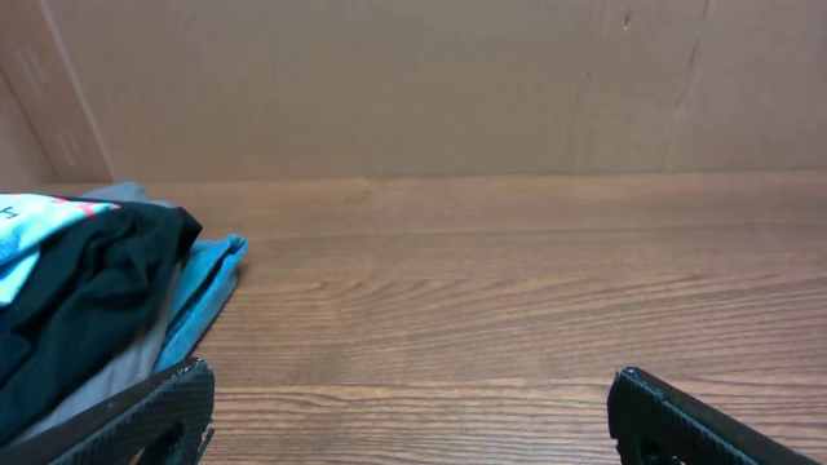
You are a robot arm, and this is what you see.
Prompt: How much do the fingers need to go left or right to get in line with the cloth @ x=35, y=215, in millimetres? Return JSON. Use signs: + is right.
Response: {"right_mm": -244}

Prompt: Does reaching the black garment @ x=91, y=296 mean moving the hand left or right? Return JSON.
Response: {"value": "left"}

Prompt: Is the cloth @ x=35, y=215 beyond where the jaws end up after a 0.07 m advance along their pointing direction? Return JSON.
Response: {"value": true}

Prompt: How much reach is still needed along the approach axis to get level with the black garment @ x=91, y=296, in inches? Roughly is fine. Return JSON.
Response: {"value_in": 5}

